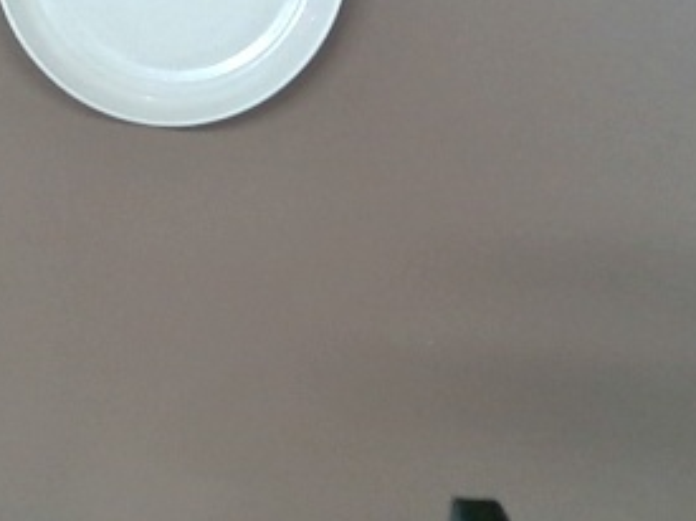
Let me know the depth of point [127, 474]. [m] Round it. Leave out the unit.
0.63
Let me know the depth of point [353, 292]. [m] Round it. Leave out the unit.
0.61
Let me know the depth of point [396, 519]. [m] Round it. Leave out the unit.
0.65
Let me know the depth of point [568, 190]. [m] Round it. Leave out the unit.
0.60
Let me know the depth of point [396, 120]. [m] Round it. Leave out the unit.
0.58
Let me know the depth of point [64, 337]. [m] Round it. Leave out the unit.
0.60
